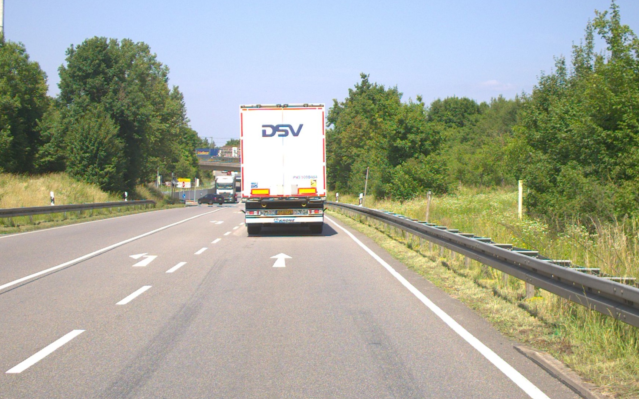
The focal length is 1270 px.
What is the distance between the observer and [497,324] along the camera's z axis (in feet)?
45.7

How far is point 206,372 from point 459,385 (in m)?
2.08

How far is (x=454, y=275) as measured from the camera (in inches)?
813

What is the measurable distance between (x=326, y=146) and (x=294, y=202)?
402 cm

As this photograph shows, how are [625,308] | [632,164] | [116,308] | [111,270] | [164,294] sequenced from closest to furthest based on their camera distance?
[625,308], [116,308], [164,294], [111,270], [632,164]

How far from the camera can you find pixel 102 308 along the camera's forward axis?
15.4m

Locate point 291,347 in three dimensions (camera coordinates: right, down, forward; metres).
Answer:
(-0.26, 1.38, 11.93)

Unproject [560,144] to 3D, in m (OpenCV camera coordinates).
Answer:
(6.24, -1.42, 32.95)

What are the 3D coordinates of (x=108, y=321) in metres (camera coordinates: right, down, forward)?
(-2.33, 1.34, 14.00)

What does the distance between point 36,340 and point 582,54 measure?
2916cm

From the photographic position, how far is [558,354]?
10.9m

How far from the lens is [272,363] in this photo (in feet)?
35.7

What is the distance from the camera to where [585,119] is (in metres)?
32.5

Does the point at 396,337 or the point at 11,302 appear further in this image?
the point at 11,302

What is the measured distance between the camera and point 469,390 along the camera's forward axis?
31.2 feet

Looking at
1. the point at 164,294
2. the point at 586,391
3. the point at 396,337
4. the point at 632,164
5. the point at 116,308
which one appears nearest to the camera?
the point at 586,391

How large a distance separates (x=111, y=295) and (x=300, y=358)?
6.61 m

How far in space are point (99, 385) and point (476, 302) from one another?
7945 mm

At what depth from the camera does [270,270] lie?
22.7 metres

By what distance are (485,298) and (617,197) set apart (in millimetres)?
9448

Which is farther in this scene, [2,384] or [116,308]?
[116,308]

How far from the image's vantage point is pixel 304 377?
1023 cm

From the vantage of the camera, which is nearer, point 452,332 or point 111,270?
point 452,332
